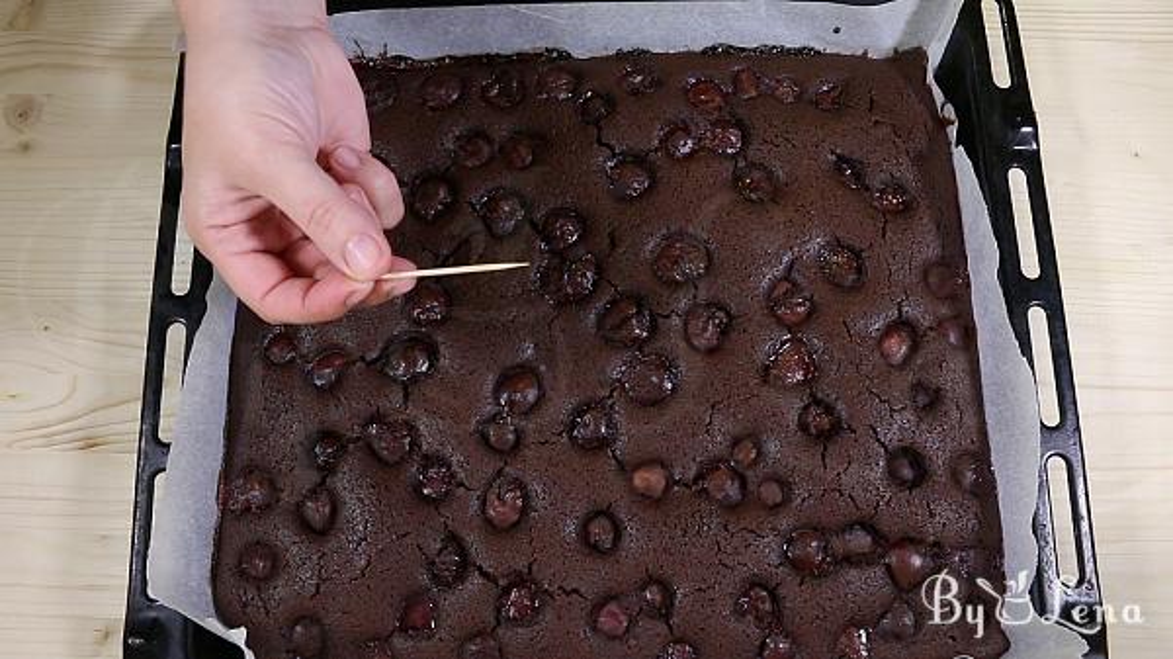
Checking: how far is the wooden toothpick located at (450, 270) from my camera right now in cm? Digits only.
65.6

